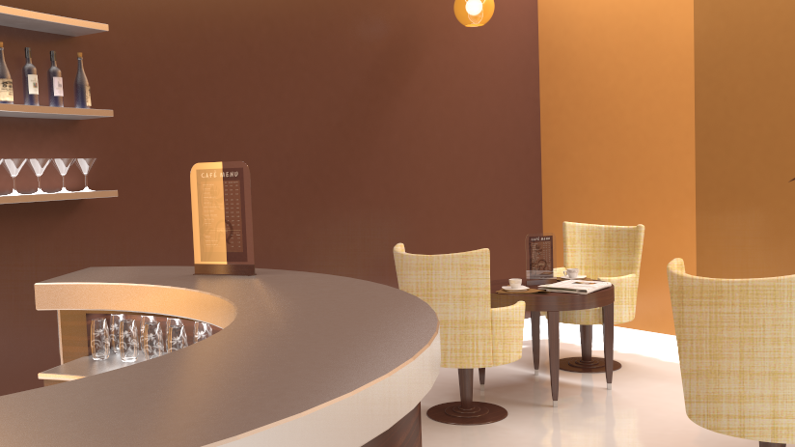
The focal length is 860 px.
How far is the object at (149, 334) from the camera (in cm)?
312.4
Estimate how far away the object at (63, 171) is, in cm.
439.9
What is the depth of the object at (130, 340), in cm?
302.2
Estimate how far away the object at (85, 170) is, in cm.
453.4
